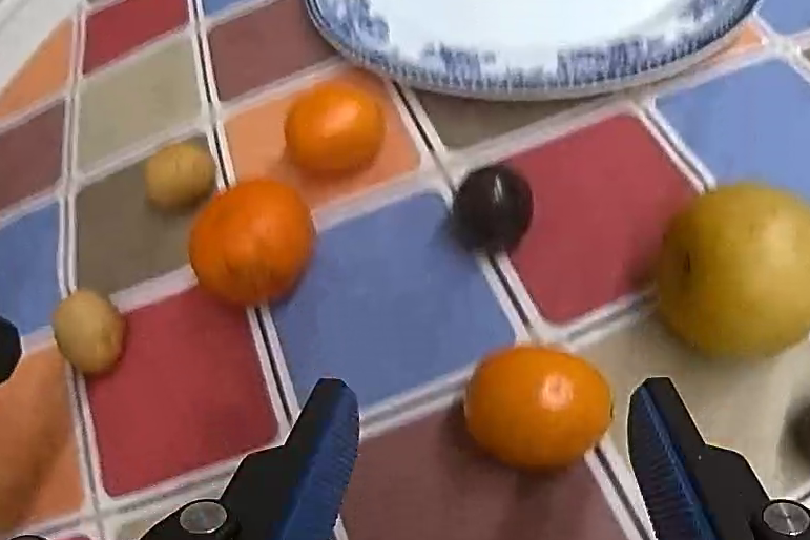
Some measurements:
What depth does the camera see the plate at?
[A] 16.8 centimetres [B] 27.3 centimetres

B

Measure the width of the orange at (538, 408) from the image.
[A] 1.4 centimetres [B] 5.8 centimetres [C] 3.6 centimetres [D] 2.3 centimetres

C

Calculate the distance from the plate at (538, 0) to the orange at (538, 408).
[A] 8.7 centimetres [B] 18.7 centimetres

B

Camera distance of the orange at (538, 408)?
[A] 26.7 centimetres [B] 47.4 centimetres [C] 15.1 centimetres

C

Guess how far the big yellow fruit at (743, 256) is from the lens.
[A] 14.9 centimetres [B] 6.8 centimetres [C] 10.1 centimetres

A

